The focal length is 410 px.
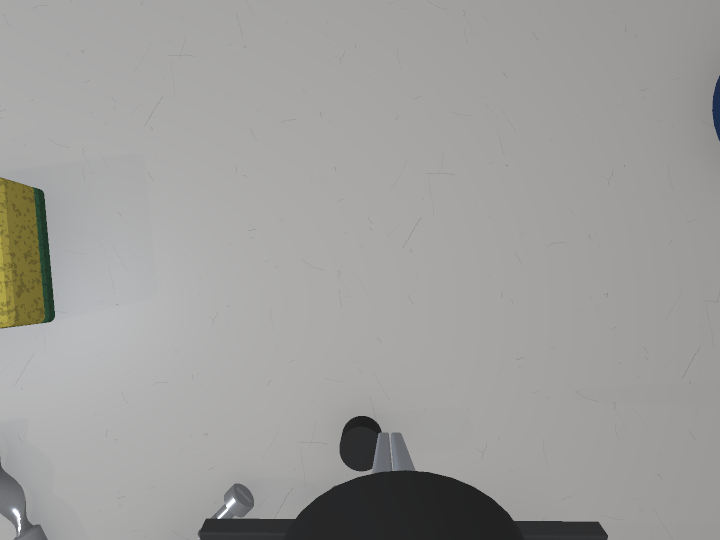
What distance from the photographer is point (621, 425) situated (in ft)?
0.701

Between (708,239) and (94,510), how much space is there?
357mm

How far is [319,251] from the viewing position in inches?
8.80

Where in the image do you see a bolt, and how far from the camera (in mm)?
(235, 503), 204 mm

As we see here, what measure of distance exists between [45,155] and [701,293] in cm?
36.4

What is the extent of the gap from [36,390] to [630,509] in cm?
32.1

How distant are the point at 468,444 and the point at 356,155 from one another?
0.165m

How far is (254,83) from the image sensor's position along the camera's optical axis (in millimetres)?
229

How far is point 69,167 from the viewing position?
0.757 feet

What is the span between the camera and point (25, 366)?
8.90 inches

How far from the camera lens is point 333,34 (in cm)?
22.9

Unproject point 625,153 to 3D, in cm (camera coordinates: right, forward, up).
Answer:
(14.2, 22.0, 6.2)

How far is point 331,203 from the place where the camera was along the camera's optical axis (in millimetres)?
225

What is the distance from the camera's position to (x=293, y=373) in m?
0.221

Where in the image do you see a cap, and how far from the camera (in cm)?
[359,443], 20.0 cm

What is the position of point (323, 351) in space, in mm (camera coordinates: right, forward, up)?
(-20, 221, -44)
